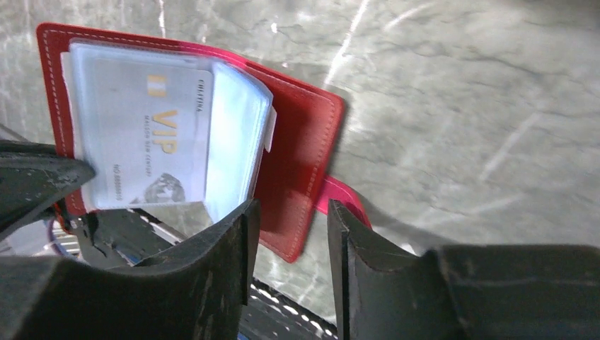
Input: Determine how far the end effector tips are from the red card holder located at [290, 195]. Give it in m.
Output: 0.024
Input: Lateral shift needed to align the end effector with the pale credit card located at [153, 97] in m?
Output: left by 0.073
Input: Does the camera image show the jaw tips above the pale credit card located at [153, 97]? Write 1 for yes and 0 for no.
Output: 0
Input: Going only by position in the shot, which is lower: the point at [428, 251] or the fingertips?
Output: the point at [428, 251]
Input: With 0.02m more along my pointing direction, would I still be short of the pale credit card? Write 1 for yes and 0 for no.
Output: 1
